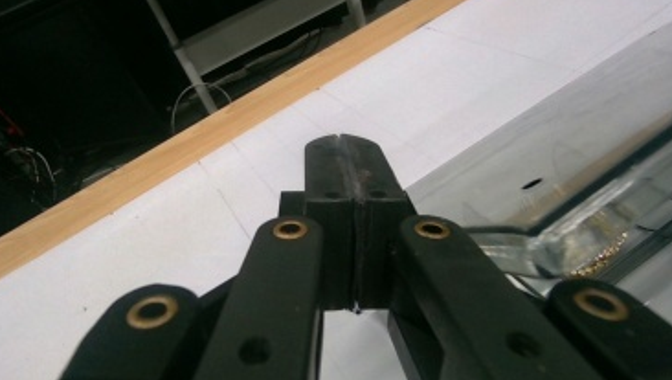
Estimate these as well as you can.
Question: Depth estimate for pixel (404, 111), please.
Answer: 296 millimetres.

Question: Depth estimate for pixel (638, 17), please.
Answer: 301 millimetres.

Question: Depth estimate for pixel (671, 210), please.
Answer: 182 millimetres.

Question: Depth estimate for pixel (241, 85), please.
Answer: 1865 millimetres.

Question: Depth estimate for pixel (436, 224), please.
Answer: 84 millimetres.

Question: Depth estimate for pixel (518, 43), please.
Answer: 319 millimetres.

